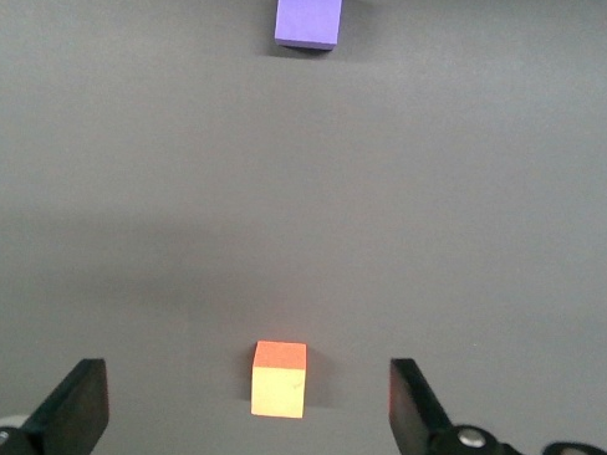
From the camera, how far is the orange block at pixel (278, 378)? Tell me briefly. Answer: It's 555 millimetres away.
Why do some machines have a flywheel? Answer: A flywheel stores rotational energy and helps keep the machine turning at a steady speed.
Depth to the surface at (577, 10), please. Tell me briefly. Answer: I'd say 510 millimetres.
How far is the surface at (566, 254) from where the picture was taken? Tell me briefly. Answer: Depth: 577 millimetres.
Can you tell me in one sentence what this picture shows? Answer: Two small colored blocks, one purple and one orange and yellow, sit on a plain gray surface, with the black fingers of a gripper reaching in from the bottom corners.
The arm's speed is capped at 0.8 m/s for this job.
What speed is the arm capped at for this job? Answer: 0.8 m/s
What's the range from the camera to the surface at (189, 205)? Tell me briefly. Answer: Estimated at 565 millimetres.
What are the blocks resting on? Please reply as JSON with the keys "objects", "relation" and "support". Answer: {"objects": "blocks", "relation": "on", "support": "gray surface"}
